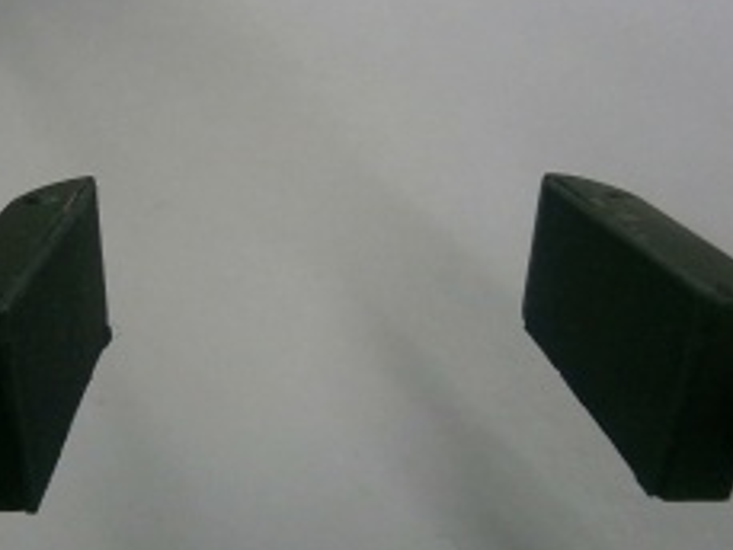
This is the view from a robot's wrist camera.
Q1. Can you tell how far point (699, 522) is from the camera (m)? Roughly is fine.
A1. Roughly 0.14 metres

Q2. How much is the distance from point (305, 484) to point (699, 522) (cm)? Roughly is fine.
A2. Roughly 8 centimetres

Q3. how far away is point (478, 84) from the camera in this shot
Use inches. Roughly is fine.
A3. Roughly 8 inches

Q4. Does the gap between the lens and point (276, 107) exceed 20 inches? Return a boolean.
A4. False

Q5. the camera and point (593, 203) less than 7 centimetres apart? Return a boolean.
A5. False

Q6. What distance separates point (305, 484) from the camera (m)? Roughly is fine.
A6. Roughly 0.16 metres

